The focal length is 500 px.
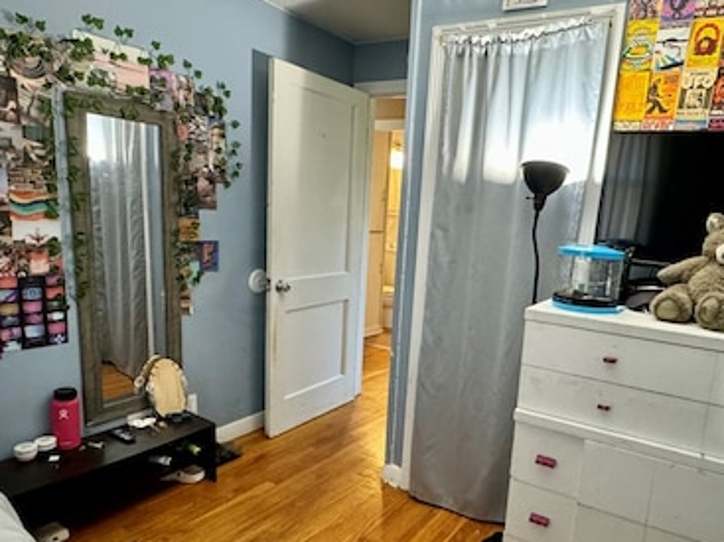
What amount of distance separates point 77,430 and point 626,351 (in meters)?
2.23

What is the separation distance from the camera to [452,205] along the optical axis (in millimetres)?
2189

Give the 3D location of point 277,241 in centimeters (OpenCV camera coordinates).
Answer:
(-43, -14, 287)

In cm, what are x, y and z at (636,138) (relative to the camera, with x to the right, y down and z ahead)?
(97, -46, 165)

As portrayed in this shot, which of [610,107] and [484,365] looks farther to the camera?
[484,365]

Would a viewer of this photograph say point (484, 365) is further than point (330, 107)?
No

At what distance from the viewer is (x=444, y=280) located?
87.9 inches

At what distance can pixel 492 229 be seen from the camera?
2081mm

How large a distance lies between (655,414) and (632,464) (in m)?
0.16

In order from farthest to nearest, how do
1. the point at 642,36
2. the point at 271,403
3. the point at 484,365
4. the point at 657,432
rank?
the point at 271,403, the point at 484,365, the point at 642,36, the point at 657,432

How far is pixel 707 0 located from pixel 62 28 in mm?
2385

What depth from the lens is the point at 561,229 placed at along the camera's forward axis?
190cm

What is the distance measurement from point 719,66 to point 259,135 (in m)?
2.22

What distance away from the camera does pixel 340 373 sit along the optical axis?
3.48 meters

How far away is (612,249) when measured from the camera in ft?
5.16

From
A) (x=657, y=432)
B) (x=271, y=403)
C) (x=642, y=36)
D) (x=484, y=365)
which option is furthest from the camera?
(x=271, y=403)

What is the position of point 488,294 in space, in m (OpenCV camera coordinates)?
(0.57, 0.11, 2.10)

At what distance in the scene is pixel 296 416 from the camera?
3.16 metres

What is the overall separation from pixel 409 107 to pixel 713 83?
1238 mm

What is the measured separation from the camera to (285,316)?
2980mm

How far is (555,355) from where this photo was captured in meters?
1.45

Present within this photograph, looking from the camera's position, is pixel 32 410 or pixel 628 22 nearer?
pixel 628 22

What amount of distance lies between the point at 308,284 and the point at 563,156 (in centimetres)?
171
